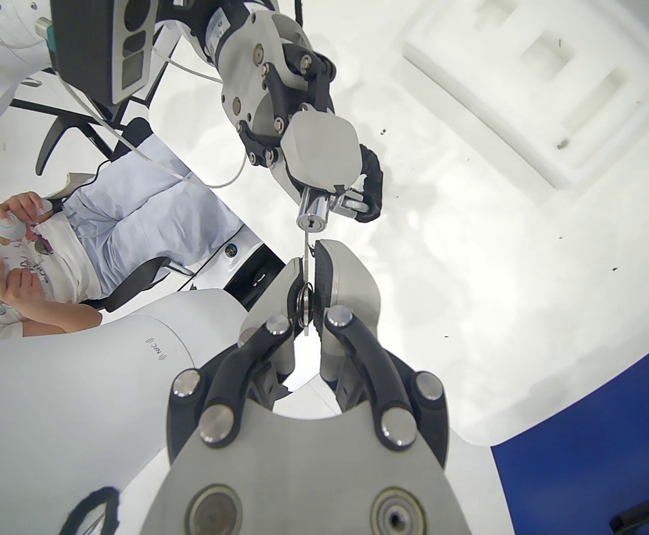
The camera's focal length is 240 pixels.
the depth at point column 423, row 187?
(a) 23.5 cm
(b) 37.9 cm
(b) 37.9 cm
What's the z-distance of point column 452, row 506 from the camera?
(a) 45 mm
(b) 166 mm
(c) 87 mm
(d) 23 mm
(a) 45 mm
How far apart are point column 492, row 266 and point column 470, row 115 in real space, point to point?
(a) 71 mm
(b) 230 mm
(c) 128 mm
(b) 230 mm
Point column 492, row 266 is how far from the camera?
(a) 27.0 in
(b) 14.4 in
(b) 14.4 in
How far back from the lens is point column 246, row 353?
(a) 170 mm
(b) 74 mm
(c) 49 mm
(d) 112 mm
(b) 74 mm
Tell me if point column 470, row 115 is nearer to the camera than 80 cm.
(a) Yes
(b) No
(a) Yes
